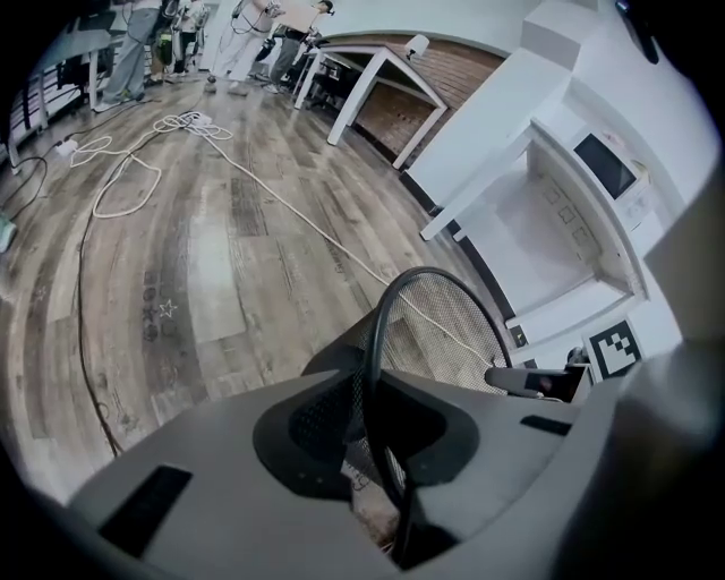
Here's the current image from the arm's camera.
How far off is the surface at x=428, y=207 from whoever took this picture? 114.5 centimeters
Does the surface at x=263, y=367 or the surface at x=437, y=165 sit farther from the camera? the surface at x=437, y=165
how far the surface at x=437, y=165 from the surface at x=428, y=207 31.8 centimeters
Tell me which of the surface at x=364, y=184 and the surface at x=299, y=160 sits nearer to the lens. the surface at x=299, y=160
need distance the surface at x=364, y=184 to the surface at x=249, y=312 87.5 centimeters
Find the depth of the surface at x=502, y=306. 102.4 centimeters
